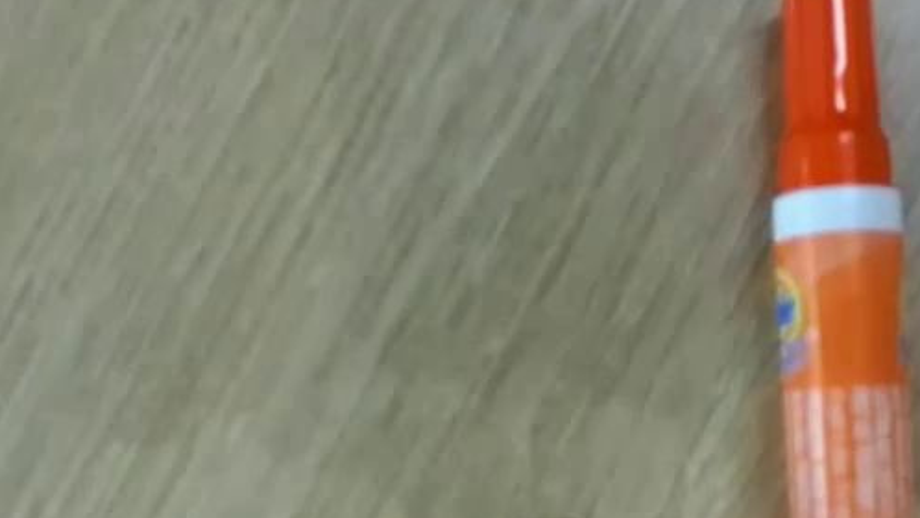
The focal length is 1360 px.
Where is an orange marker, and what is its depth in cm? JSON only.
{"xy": [845, 422], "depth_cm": 16.4}
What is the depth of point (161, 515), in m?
0.18
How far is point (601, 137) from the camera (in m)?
0.18
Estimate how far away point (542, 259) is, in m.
0.18
